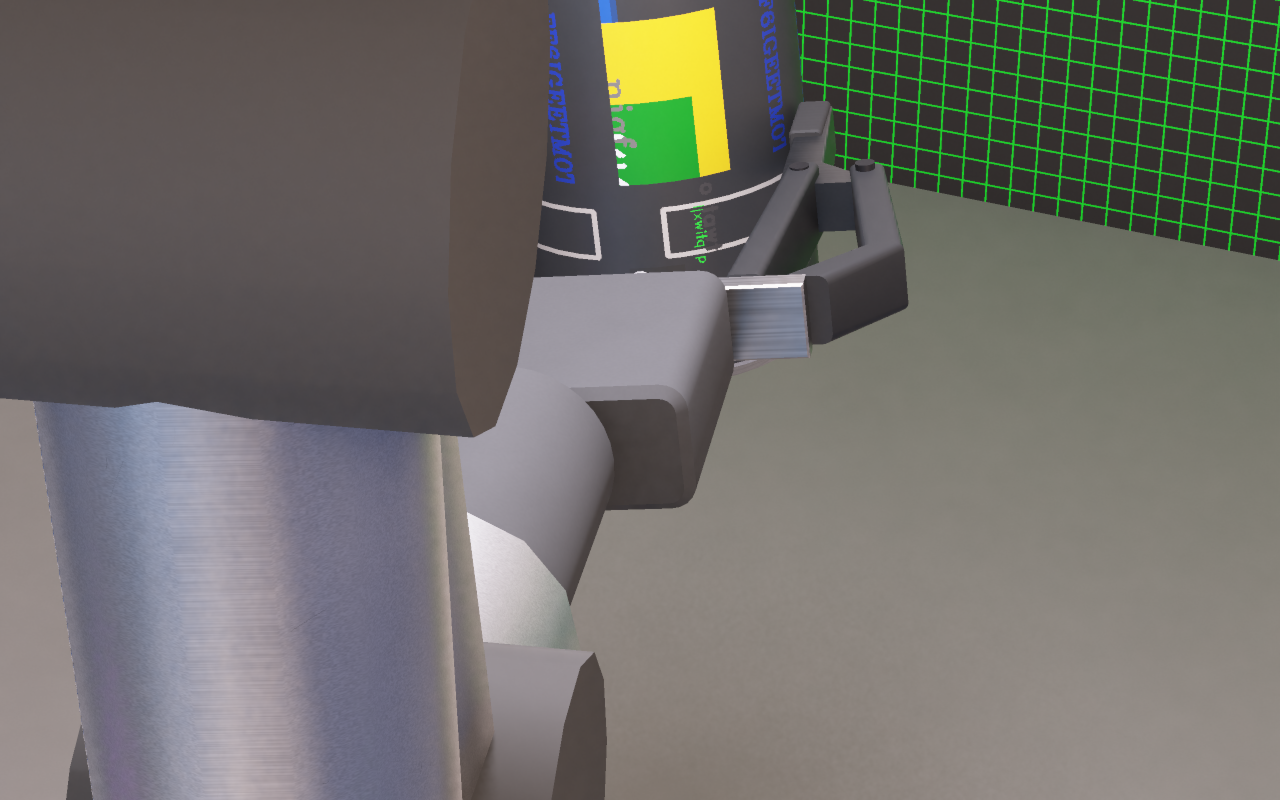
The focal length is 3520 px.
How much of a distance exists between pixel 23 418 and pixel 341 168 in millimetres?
1094

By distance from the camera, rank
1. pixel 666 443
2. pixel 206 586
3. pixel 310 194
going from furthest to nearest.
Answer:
pixel 666 443 > pixel 206 586 > pixel 310 194

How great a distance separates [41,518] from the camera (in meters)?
1.40

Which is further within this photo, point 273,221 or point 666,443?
point 666,443

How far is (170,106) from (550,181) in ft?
1.45

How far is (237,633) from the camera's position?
17.67 inches

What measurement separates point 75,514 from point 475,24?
9.0cm

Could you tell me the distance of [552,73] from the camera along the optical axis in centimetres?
82.5

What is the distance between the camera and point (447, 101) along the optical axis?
39.6 centimetres

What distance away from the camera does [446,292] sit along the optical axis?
0.40 m

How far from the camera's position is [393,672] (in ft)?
1.53

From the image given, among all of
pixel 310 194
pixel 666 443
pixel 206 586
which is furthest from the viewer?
pixel 666 443

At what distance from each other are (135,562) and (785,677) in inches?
34.43

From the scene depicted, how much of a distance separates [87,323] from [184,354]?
1.2 cm

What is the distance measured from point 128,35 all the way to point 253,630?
8.6cm

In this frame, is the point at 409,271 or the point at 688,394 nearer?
the point at 409,271

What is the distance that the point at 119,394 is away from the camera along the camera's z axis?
42.5 cm

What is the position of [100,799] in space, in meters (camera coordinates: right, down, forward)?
(-0.074, 0.055, 0.484)

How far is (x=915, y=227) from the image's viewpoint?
1.62m

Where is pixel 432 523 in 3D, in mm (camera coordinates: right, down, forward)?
(-27, 16, 464)

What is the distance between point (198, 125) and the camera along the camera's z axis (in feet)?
1.31

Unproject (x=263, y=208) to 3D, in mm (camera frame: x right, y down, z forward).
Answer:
(-43, -22, 399)
